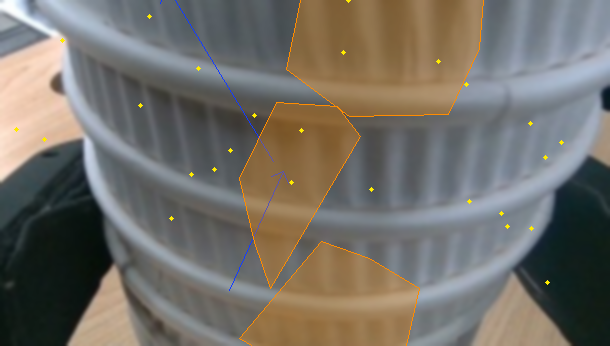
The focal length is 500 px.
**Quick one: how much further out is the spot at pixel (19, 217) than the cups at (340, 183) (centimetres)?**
2.5 cm.

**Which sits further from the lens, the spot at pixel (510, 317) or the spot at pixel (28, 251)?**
The spot at pixel (510, 317).

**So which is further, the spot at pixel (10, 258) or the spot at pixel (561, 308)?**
The spot at pixel (561, 308).

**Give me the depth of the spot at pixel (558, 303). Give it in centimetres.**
8.8 cm.

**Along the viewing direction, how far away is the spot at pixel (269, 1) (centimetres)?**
3.6 cm.

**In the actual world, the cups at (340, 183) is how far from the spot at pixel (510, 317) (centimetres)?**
26.0 cm.

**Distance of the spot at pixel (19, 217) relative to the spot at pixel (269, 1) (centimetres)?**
5.4 cm.

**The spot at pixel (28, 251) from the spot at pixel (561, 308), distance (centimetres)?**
8.7 cm.

